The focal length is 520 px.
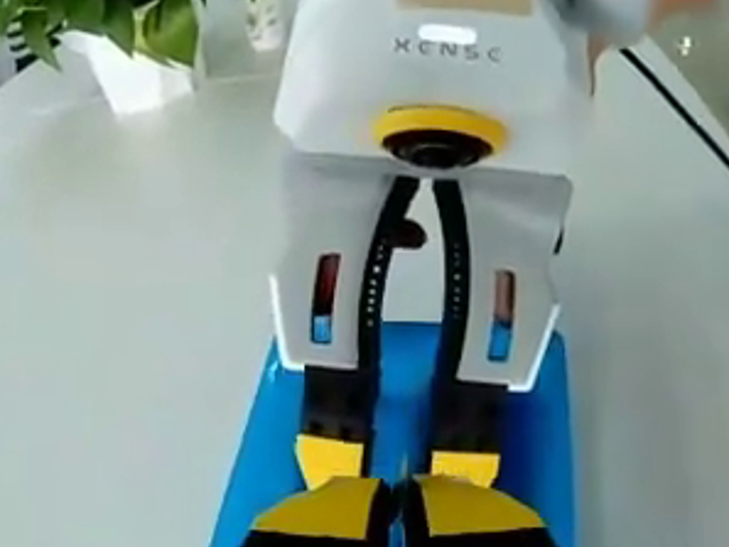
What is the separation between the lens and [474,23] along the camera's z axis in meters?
0.08

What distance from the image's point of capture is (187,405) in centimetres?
26.4

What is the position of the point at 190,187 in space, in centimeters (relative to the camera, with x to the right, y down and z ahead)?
(-14.9, -7.1, 42.0)

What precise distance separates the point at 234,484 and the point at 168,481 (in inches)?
3.19

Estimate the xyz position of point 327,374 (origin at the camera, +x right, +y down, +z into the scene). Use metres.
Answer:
(-0.011, 0.030, 0.152)

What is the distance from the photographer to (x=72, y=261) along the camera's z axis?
371 mm

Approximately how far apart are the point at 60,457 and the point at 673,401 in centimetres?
33.0

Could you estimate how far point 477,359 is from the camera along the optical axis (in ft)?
0.48

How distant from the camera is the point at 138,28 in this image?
0.44m

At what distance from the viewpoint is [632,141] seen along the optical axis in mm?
386

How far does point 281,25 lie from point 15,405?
0.57 meters

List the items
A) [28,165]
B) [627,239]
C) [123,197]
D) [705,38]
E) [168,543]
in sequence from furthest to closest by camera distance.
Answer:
1. [705,38]
2. [28,165]
3. [123,197]
4. [627,239]
5. [168,543]

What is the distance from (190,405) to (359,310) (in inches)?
6.20

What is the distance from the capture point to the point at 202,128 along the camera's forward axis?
0.50m

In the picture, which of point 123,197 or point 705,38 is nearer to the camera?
point 123,197

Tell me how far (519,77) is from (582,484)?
7.46 inches

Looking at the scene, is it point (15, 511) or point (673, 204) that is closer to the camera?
point (15, 511)

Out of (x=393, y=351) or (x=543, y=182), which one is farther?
(x=393, y=351)

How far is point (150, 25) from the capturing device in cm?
44.0

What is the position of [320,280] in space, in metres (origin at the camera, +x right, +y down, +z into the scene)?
(-0.013, 0.002, 0.153)

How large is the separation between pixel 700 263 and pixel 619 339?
0.09 m

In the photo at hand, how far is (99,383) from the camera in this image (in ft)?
0.92

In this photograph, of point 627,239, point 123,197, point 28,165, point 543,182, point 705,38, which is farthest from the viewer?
point 705,38
